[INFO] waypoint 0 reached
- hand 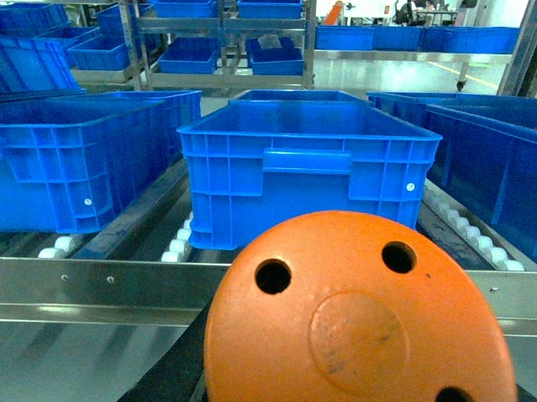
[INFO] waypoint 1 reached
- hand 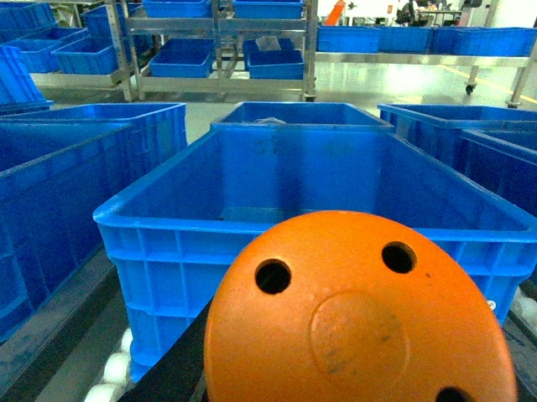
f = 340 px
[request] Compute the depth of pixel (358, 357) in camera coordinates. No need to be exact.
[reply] Seen from the camera, pixel (358, 357) lies at a depth of 6 centimeters.
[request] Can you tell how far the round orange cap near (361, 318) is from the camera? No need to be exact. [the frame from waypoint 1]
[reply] As far as I can tell, the round orange cap near (361, 318) is 7 centimeters from the camera.
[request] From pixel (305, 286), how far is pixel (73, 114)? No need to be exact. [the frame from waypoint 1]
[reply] Pixel (73, 114) lies at a distance from pixel (305, 286) of about 112 centimeters.
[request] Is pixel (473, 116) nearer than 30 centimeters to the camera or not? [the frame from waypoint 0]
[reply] no
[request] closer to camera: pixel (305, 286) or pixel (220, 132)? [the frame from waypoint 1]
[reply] Comparing how far pixel (305, 286) and pixel (220, 132) are from the camera, the nearer is pixel (305, 286).
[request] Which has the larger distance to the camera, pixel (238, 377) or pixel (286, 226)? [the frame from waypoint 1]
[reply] In terms of distance to the camera, between pixel (238, 377) and pixel (286, 226) the larger belongs to pixel (286, 226).
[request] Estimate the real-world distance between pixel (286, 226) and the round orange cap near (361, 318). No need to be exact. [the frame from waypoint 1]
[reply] The straight-line distance between pixel (286, 226) and the round orange cap near (361, 318) is 3 centimeters.
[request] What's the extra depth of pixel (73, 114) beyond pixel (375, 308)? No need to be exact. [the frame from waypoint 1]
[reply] Measured from the camera, pixel (73, 114) sits behind pixel (375, 308) by 91 centimeters.
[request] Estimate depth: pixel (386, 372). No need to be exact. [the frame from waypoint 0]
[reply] Pixel (386, 372) appears at a camera distance of 6 centimeters.
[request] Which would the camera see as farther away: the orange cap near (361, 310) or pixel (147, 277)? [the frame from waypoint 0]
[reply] Between the orange cap near (361, 310) and pixel (147, 277), the greater distance from the camera belongs to pixel (147, 277).
